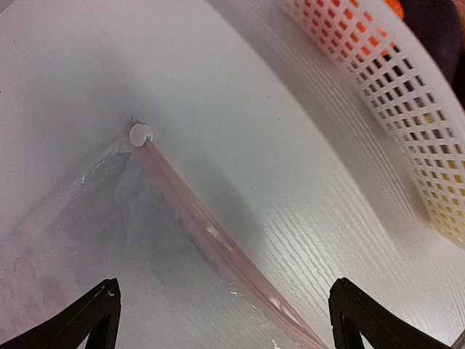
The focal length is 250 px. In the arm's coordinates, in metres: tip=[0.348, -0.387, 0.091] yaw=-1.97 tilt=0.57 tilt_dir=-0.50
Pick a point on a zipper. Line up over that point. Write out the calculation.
Zipper: pixel (210, 233)
Spot straight below the gripper: (218, 256)
Gap right in the image: about -0.005 m
Gap up in the image: about 0.017 m
Image right, in the arm's axes = (cos(yaw), sin(yaw)) = (cos(-1.97), sin(-1.97)) = (-0.389, -0.921)
Image up, in the arm's axes = (-sin(yaw), cos(yaw)) = (0.921, -0.389)
Move = gap right * image right + gap up * image up = -0.005 * (-0.389, -0.921) + 0.017 * (0.921, -0.389) = (0.018, -0.002) m
Goal = tip + move = (0.348, -0.387) + (0.018, -0.002) = (0.366, -0.389) m
Length of the move = sqrt(0.018^2 + (-0.002)^2) = 0.018 m
Lined up before moving (within 0.02 m)? 0.018 < 0.02, so yes
